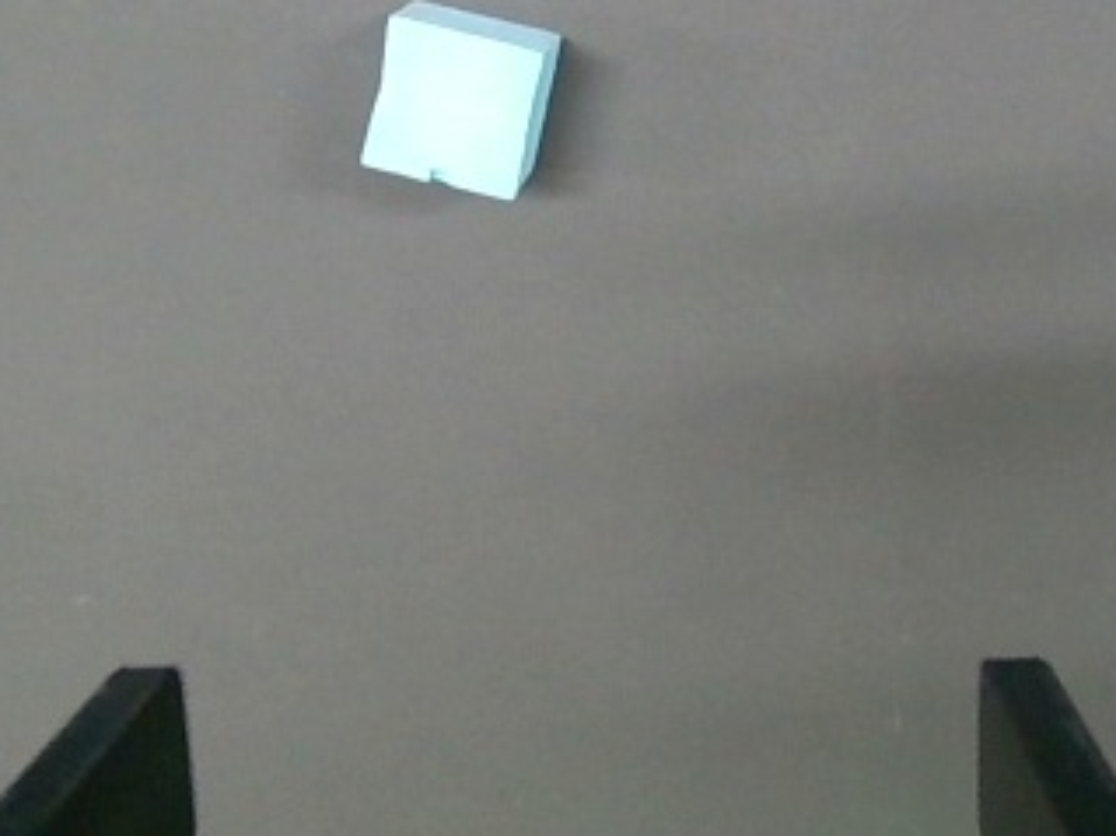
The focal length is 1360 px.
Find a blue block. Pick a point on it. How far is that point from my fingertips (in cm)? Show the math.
Where the fingertips would meet: pixel (590, 751), depth ≈ 16.4 cm
Blue block: pixel (456, 103), depth ≈ 51.9 cm
Forward = object depth − fingertip depth = 51.9 − 16.4 = 35.5 cm
Right of the fingertips ≈ -7.3 cm
Down from the fingertips ≈ -11.4 cm
Distance = √(forward² + right² + down²) = √(35.5² + (-7.3)² + (-11.4)²) = 38.0 cm
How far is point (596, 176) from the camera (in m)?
0.584
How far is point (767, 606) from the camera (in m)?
0.632
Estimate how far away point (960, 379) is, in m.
0.604
